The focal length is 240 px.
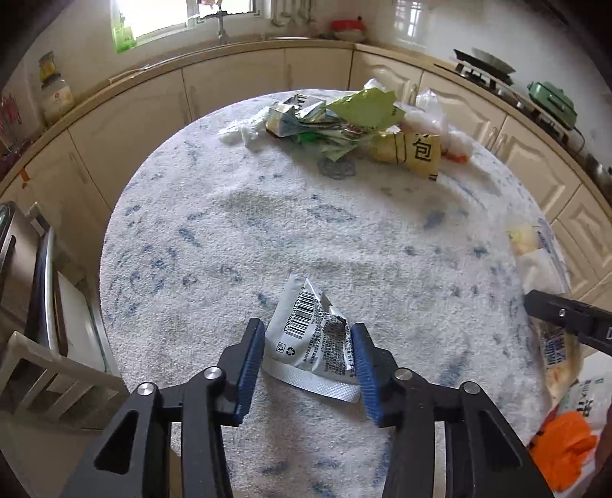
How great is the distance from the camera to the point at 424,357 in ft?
0.40

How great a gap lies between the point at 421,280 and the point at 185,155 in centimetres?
27.0

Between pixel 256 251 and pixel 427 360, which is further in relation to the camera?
pixel 256 251

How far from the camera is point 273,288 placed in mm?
144

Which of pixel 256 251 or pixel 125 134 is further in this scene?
pixel 125 134

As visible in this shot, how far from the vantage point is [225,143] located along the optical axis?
23.7 cm

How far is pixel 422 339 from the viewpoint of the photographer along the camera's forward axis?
128mm

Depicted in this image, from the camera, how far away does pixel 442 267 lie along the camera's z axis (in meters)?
0.16

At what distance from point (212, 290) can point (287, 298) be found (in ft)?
0.16

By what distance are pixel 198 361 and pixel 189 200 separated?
137 millimetres

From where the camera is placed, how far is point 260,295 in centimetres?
14.0

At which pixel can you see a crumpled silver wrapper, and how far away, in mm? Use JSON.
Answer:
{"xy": [312, 339], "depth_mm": 121}

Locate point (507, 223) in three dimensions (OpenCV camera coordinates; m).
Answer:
(0.227, -0.050, 0.192)

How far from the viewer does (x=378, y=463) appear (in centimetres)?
9.0

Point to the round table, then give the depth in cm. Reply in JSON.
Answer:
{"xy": [268, 215], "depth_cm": 17.6}

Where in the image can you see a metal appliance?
(23, 268)

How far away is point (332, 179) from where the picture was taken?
203 mm

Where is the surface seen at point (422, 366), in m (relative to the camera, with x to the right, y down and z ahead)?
(0.068, 0.058, 0.119)

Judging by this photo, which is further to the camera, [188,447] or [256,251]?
[256,251]

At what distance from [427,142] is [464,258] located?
0.406ft
